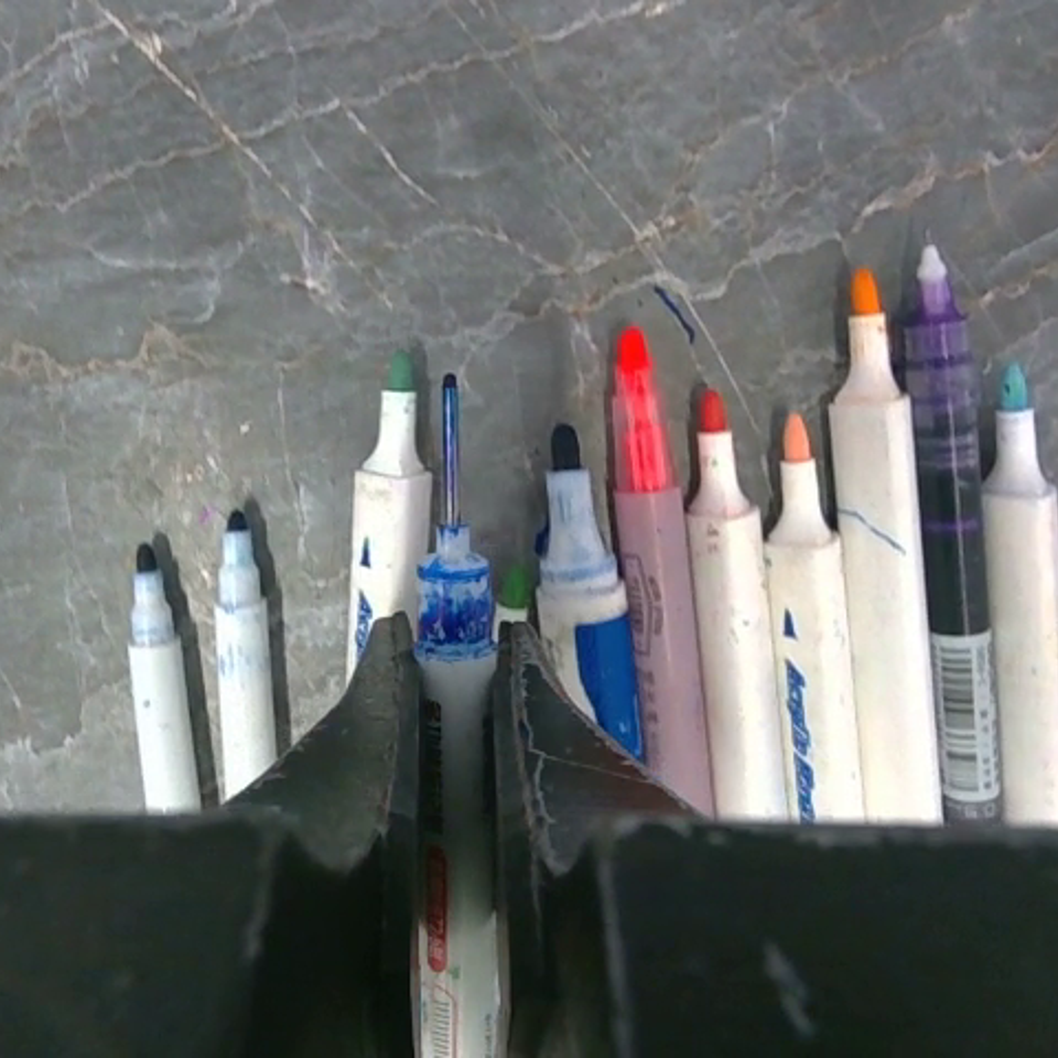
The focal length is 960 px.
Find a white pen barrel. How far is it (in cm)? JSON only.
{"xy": [873, 430], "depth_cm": 14.9}
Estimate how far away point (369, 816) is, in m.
0.07
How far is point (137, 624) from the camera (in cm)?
16.3
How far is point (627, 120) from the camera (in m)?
0.15
